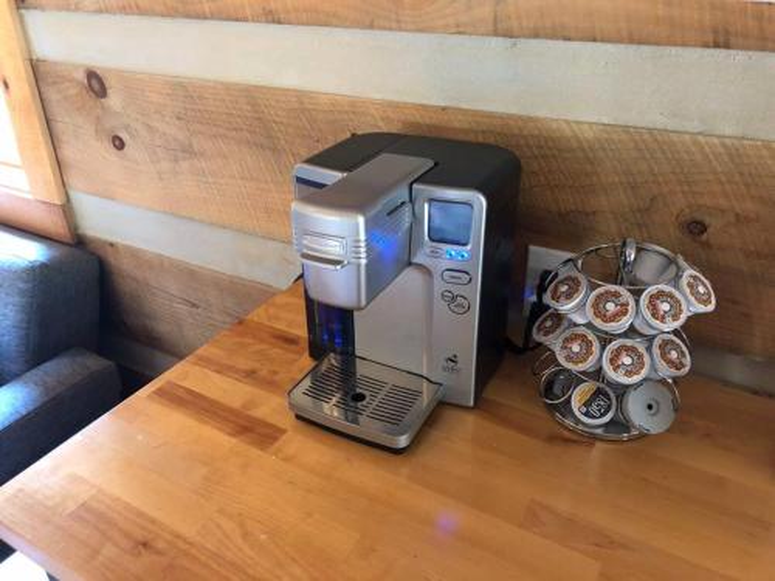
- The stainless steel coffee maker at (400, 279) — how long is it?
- 33.2 centimeters.
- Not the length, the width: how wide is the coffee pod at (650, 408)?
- 5.6 centimeters.
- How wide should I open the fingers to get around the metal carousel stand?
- 17.1 centimeters.
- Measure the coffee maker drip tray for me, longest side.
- 15.7 centimeters.
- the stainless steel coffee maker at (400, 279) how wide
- 22.4 centimeters.
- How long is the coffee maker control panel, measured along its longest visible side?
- 22.9 centimeters.
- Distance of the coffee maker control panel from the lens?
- 106.3 centimeters.
